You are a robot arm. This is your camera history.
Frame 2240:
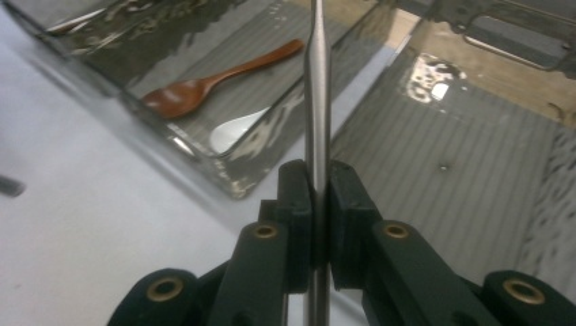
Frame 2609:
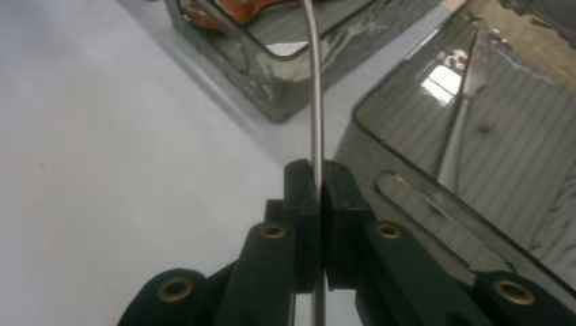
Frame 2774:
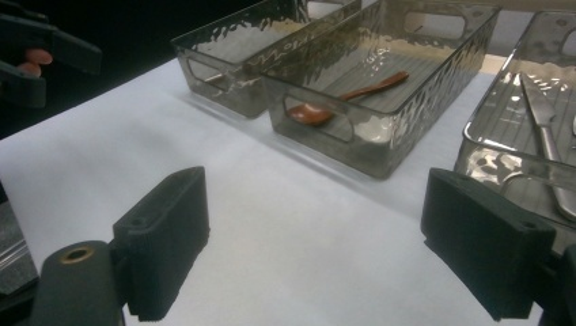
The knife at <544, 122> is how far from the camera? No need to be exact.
29 centimeters

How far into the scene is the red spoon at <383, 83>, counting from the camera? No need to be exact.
38 centimeters

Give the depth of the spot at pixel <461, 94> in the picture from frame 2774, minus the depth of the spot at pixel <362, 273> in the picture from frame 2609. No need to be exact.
28 centimeters

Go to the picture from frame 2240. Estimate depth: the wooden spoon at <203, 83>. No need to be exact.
29 centimeters

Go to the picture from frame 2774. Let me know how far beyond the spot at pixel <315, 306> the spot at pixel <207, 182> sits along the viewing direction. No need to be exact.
11 centimeters

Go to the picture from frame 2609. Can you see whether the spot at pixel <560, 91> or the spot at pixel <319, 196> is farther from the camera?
The spot at pixel <560, 91>

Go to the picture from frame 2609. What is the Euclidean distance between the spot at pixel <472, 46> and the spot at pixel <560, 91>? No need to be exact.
9 centimeters

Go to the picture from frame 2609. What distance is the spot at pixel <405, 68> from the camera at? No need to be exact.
20 centimeters

